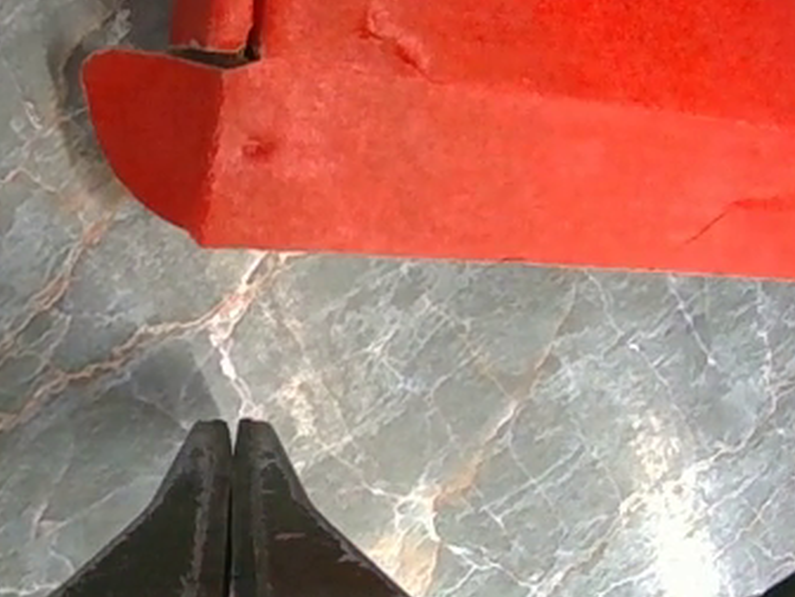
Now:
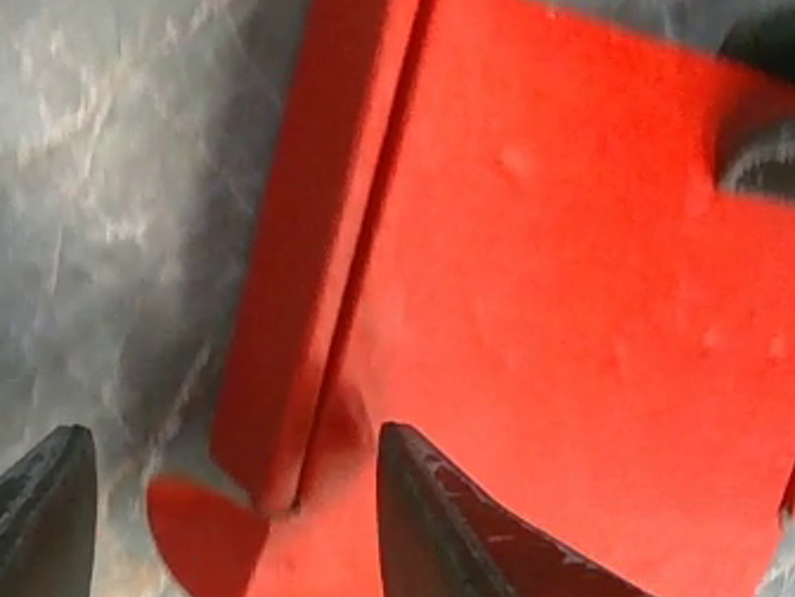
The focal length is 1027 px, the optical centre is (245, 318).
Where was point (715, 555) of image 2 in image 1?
out of view
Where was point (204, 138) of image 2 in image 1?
out of view
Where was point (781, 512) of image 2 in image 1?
out of view
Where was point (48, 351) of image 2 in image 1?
out of view
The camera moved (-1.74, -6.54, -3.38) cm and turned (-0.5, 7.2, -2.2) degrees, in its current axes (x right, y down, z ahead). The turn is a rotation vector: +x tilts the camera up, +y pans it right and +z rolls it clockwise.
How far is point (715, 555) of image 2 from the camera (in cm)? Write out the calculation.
Same point in image 1: out of view, so can't triangulate
Estimated depth ≈ 20.2 cm
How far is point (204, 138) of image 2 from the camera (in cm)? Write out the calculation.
Same point in image 1: out of view, so can't triangulate
Estimated depth ≈ 15.6 cm
